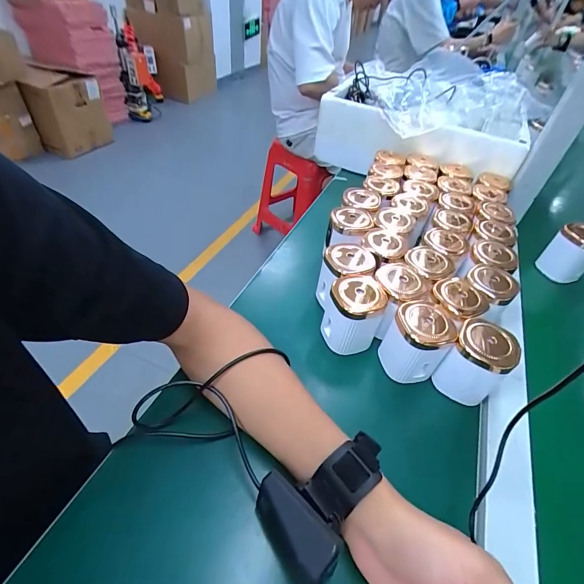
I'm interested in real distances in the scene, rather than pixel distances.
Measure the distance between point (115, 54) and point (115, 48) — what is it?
0.043m

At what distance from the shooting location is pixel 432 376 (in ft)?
1.195

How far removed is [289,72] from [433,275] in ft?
3.231

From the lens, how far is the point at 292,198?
175.7 cm

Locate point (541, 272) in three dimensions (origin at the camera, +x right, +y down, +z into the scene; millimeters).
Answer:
(396, -31, 544)

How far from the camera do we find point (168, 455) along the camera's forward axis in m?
0.296

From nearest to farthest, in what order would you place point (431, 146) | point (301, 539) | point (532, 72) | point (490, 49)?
point (301, 539) < point (431, 146) < point (532, 72) < point (490, 49)

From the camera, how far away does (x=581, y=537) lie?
536mm

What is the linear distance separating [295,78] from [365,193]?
81.8 cm

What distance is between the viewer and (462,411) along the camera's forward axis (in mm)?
356

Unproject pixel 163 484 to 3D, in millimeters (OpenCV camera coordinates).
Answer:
(-108, 161, 287)

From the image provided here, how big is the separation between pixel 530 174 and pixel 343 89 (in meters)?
0.396

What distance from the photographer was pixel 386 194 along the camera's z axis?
516 millimetres

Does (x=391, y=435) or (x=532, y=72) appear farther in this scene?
(x=532, y=72)

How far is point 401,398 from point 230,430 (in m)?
0.193

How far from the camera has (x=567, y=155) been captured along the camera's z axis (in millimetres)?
531

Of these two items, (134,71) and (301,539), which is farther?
(134,71)

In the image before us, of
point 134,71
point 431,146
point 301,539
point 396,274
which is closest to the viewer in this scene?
point 301,539

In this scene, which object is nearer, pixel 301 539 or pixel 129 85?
pixel 301 539

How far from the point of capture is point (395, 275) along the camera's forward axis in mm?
380

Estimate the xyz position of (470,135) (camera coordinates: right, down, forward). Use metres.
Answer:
(0.309, -0.271, 0.594)

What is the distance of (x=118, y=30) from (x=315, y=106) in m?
1.812

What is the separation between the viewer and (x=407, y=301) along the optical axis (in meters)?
0.357
